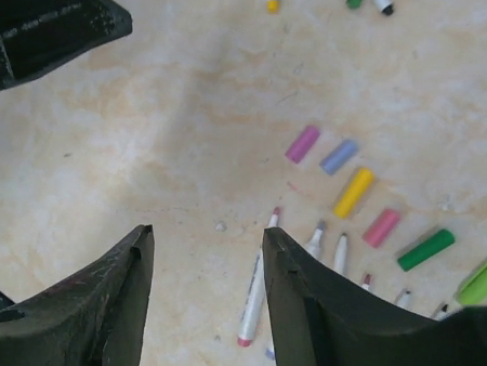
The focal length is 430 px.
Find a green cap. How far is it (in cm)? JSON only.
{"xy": [482, 283], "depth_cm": 29.1}
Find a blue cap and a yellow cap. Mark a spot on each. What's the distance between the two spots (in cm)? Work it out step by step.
Blue cap: at (346, 149), depth ≈ 32.6 cm
Yellow cap: at (364, 179), depth ≈ 31.7 cm
Gap in the image plane ≈ 2.5 cm
Depth gap = 32.6 - 31.7 = 0.9 cm
Distance = √(gap in the image plane² + depth gap²) = √(2.5² + 0.9²) = 2.7 cm
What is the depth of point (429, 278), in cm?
30.8
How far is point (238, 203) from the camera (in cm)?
35.3
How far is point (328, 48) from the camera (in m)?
0.349
